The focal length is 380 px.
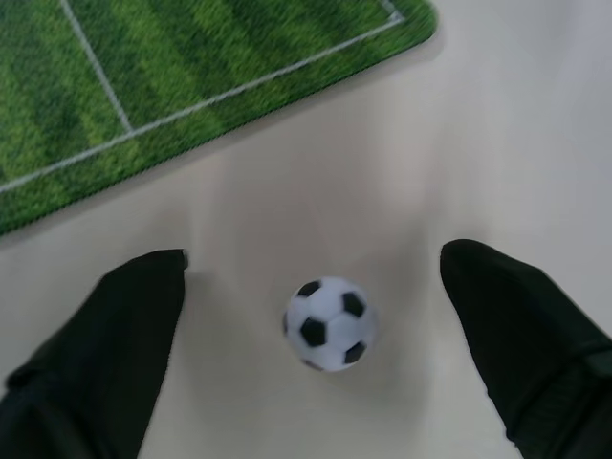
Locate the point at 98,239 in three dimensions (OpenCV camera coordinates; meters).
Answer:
(-0.057, 0.003, 0.105)

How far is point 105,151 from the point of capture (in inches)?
4.42

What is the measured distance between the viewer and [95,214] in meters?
0.108

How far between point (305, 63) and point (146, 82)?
5.3 cm

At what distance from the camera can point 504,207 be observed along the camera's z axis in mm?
114

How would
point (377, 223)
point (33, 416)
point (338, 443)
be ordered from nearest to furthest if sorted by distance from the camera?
point (33, 416)
point (338, 443)
point (377, 223)

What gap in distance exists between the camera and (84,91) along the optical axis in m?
0.120

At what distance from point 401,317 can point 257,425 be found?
4.5 cm

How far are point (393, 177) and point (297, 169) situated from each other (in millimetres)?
30

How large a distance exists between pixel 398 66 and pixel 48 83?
0.116 metres

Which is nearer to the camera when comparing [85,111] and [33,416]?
[33,416]

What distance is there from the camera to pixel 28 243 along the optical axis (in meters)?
0.103

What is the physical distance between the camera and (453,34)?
136 millimetres

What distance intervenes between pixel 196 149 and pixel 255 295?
0.049 meters

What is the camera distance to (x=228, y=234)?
0.108 meters

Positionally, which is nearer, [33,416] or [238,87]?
[33,416]

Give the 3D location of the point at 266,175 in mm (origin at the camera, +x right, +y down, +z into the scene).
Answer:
(-10, -16, 115)

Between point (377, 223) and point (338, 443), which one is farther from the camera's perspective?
point (377, 223)

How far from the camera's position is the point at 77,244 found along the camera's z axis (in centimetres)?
10.5

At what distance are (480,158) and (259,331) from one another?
0.087 meters

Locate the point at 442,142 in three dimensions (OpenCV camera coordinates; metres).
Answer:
(0.046, -0.028, 0.121)

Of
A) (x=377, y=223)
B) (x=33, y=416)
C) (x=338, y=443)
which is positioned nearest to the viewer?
(x=33, y=416)

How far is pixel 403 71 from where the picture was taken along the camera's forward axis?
0.130 meters
